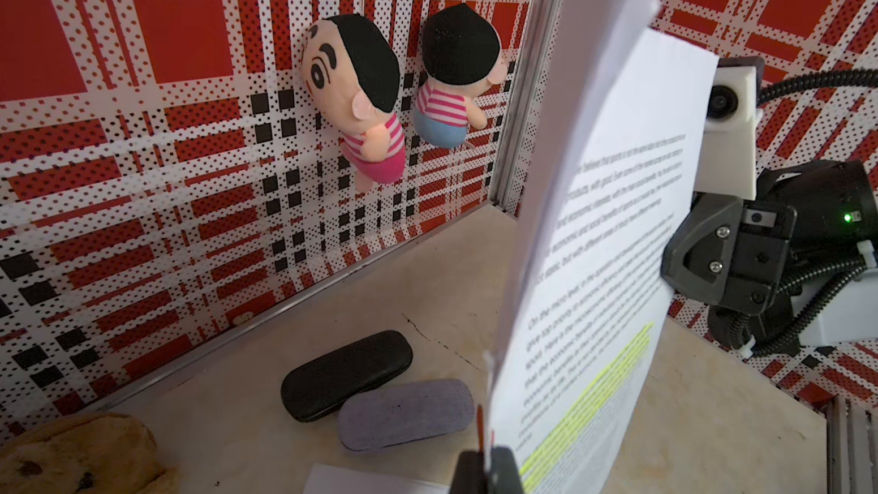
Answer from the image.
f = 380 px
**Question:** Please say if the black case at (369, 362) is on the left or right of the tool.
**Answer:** Left.

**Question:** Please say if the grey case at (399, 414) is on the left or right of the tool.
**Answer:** Left.

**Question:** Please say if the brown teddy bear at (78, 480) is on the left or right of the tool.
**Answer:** Left.

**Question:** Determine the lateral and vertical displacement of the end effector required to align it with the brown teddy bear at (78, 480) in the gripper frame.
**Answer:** 32.3 cm to the left and 20.0 cm down.

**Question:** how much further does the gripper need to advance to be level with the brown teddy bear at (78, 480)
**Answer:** About 13.3 cm.

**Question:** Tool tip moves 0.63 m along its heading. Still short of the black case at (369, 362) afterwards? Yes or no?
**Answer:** No.

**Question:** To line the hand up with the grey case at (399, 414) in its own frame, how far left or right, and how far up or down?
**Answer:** 9.6 cm to the left and 26.7 cm down.

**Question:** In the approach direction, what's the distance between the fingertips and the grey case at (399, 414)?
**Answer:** About 25.3 cm.

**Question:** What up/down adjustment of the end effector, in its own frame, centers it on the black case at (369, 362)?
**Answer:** 24.9 cm down.

